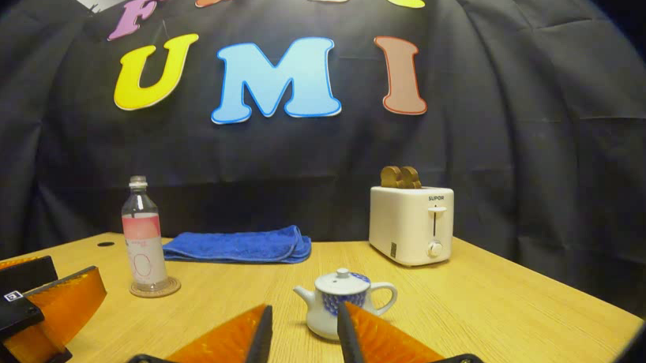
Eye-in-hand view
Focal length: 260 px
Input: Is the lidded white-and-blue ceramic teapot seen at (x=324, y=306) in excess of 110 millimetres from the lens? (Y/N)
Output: Y.
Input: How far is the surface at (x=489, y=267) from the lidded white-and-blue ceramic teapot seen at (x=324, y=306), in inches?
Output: 14.4 inches.
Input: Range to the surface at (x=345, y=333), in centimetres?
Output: 10.4 centimetres.
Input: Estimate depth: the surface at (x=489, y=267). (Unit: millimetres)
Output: 387 millimetres.
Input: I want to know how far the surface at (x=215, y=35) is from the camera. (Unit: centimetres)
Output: 62.2 centimetres.
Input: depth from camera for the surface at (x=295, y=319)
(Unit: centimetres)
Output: 26.8 centimetres.
